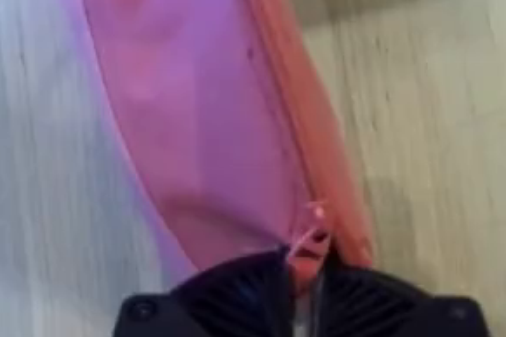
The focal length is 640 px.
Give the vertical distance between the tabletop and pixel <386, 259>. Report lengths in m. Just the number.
0.000

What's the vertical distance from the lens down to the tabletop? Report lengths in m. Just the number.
0.278

